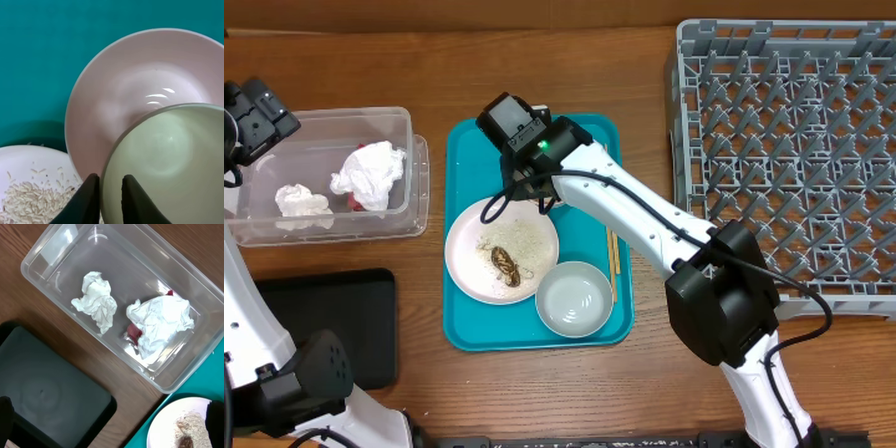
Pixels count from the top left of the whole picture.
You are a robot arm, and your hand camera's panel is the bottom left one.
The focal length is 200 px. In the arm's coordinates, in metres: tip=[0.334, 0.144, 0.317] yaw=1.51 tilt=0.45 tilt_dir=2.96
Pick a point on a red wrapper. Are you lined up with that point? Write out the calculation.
Red wrapper: pixel (134, 335)
Going straight down, the gripper lands at: (101, 351)
Gap right in the picture ≈ 0.062 m
Gap up in the picture ≈ 0.034 m
Picture right, in the arm's axes = (cos(yaw), sin(yaw)) = (cos(1.51), sin(1.51)) = (0.061, 0.998)
Picture up, in the arm's axes = (-sin(yaw), cos(yaw)) = (-0.998, 0.061)
Move = gap right · picture right + gap up · picture up = 0.062 · (0.061, 0.998) + 0.034 · (-0.998, 0.061) = (-0.030, 0.064) m
Goal = tip + move = (0.334, 0.144) + (-0.030, 0.064) = (0.304, 0.208) m
Length of the move = √((-0.030)² + 0.064²) = 0.071 m
Lined up (within 0.02 m)? 0.071 ≥ 0.02, so no
